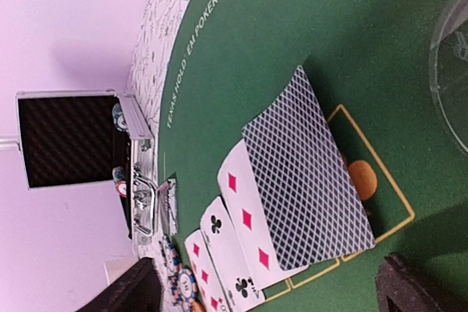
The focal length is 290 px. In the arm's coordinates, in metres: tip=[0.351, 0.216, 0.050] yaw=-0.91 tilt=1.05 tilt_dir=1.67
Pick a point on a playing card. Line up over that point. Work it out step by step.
Playing card: at (243, 296)
Where the gripper would land: (342, 247)
Offset right in the picture: about -0.081 m
Offset up in the picture: about -0.062 m
Picture right, in the arm's axes = (cos(yaw), sin(yaw)) = (cos(-0.91), sin(-0.91)) = (0.614, -0.790)
Picture up, in the arm's axes = (-sin(yaw), cos(yaw)) = (0.790, 0.614)
Move = offset right * picture right + offset up * picture up = -0.081 * (0.614, -0.790) + (-0.062) * (0.790, 0.614) = (-0.099, 0.026) m
New position = tip + move = (0.351, 0.216) + (-0.099, 0.026) = (0.252, 0.242) m
Length of the move = sqrt((-0.099)^2 + 0.026^2) = 0.102 m
Lined up already (within 0.02 m)? 0.102 >= 0.02, so no
